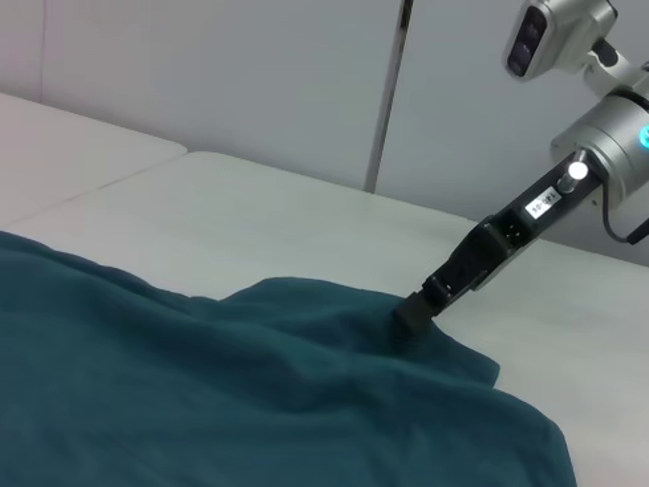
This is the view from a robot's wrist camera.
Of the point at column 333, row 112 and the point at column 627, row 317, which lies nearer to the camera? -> The point at column 627, row 317.
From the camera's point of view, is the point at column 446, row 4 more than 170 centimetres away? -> No.
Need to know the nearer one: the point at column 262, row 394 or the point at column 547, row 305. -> The point at column 262, row 394.
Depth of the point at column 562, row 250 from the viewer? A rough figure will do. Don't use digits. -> Seventy-four centimetres.
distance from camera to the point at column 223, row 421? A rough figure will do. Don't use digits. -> Thirty-nine centimetres.
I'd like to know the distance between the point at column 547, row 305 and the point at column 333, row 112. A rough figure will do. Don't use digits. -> Thirty centimetres.
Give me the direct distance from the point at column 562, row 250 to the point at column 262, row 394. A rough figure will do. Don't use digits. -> Forty-one centimetres.
